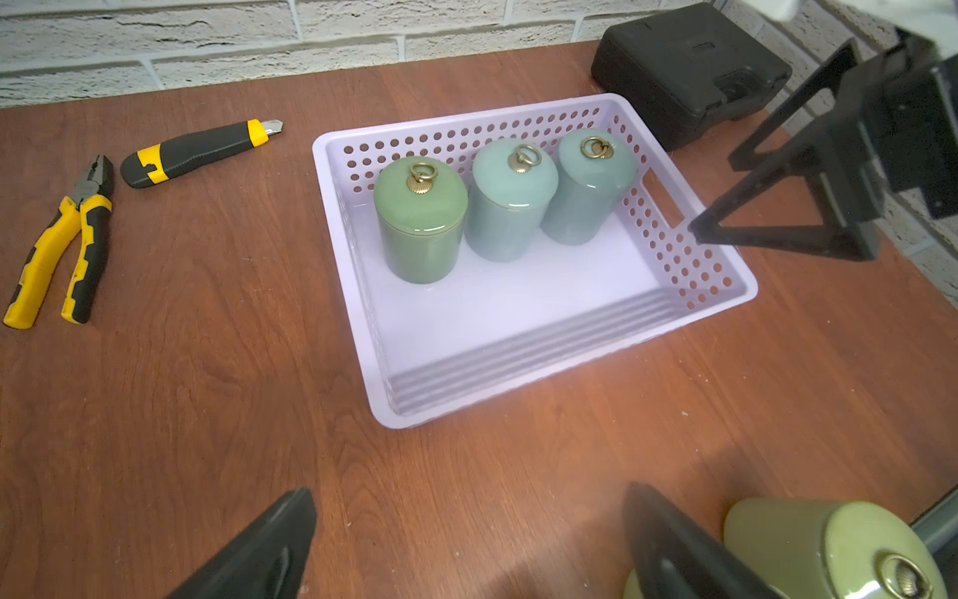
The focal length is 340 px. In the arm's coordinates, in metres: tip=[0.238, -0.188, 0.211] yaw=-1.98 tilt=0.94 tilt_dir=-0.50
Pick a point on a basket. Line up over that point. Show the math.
Basket: pixel (457, 340)
Where the gripper would land: (441, 491)
Offset right in the picture ≈ 0.010 m
Offset up in the picture ≈ 0.122 m
Picture right, in the arm's axes = (cos(yaw), sin(yaw)) = (cos(-1.98), sin(-1.98)) = (-0.398, -0.917)
Picture up, in the arm's axes = (-sin(yaw), cos(yaw)) = (0.917, -0.398)
Move = offset right · picture right + offset up · picture up = 0.010 · (-0.398, -0.917) + 0.122 · (0.917, -0.398) = (0.108, -0.058) m
New position = tip + move = (0.238, -0.188) + (0.108, -0.058) = (0.346, -0.246) m
Distance to move = √(0.108² + (-0.058)²) = 0.123 m
Lined up before moving (within 0.02 m)? 0.123 ≥ 0.02, so no
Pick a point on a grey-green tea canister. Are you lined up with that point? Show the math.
Grey-green tea canister: pixel (420, 198)
Where the gripper would land: (441, 491)
Offset right in the picture ≈ -0.029 m
Offset up in the picture ≈ 0.201 m
Picture right, in the arm's axes = (cos(yaw), sin(yaw)) = (cos(-1.98), sin(-1.98)) = (-0.398, -0.917)
Picture up, in the arm's axes = (-sin(yaw), cos(yaw)) = (0.917, -0.398)
Move = offset right · picture right + offset up · picture up = -0.029 · (-0.398, -0.917) + 0.201 · (0.917, -0.398) = (0.196, -0.053) m
New position = tip + move = (0.238, -0.188) + (0.196, -0.053) = (0.434, -0.241) m
Distance to move = √(0.196² + (-0.053)²) = 0.203 m
Lined up (within 0.02 m)? 0.203 ≥ 0.02, so no
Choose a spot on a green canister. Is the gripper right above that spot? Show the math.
Green canister: pixel (597, 160)
Where the gripper would land: (441, 491)
Offset right in the picture ≈ 0.132 m
Offset up in the picture ≈ 0.260 m
Picture right, in the arm's axes = (cos(yaw), sin(yaw)) = (cos(-1.98), sin(-1.98)) = (-0.398, -0.917)
Picture up, in the arm's axes = (-sin(yaw), cos(yaw)) = (0.917, -0.398)
Move = offset right · picture right + offset up · picture up = 0.132 · (-0.398, -0.917) + 0.260 · (0.917, -0.398) = (0.186, -0.225) m
New position = tip + move = (0.238, -0.188) + (0.186, -0.225) = (0.424, -0.413) m
Distance to move = √(0.186² + (-0.225)²) = 0.292 m
Lined up (within 0.02 m)? 0.292 ≥ 0.02, so no
